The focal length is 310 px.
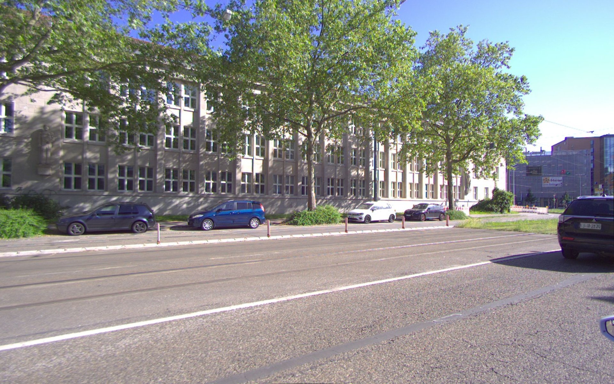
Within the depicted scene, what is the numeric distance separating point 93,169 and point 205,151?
840 cm

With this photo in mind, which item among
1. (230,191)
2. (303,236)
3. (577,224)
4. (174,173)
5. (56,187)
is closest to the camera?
(577,224)

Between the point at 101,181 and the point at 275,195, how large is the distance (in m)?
14.3

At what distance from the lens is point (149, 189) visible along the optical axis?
2552cm

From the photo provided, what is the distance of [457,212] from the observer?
1210 inches

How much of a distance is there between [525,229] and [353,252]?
1242cm

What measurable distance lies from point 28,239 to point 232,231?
8494mm

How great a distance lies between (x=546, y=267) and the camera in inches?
288

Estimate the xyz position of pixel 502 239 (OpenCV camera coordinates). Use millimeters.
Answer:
(7761, 1757, 12665)

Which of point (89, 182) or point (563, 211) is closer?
point (563, 211)

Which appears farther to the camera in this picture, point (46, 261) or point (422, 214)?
point (422, 214)

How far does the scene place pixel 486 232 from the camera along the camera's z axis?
1561 centimetres

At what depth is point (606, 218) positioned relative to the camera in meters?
6.93

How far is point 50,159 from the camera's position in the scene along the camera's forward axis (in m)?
21.7

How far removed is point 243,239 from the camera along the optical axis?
12056 mm

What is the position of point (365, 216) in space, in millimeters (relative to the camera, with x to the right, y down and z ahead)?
(4171, 1572, 23628)

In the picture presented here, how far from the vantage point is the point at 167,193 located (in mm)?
25724

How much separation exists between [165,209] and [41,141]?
9.00 m

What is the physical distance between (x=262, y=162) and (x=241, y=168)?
225 centimetres

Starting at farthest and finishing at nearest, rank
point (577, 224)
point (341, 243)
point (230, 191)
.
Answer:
point (230, 191) → point (341, 243) → point (577, 224)

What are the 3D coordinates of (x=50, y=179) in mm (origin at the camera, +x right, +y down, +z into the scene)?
(-17890, -961, 21728)

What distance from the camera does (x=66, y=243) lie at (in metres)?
11.9
